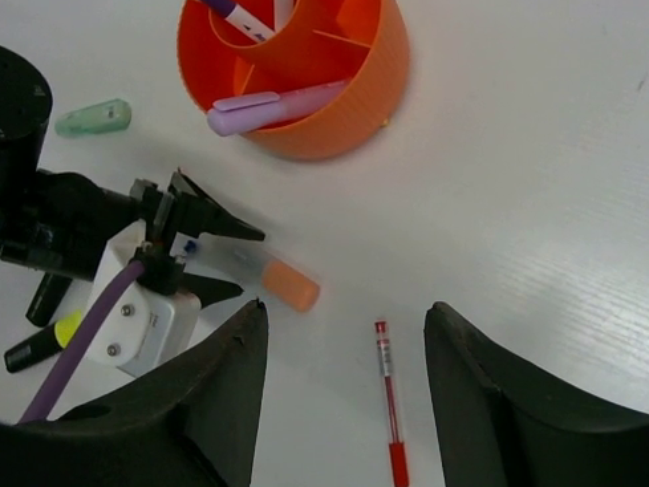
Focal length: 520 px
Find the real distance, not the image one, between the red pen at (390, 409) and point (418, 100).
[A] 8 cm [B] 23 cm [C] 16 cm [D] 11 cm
B

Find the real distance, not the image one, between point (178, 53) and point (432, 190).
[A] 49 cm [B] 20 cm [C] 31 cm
B

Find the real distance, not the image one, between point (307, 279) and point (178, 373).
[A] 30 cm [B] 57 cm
A

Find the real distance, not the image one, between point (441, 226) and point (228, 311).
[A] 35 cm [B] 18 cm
B

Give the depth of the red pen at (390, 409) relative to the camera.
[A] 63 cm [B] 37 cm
B

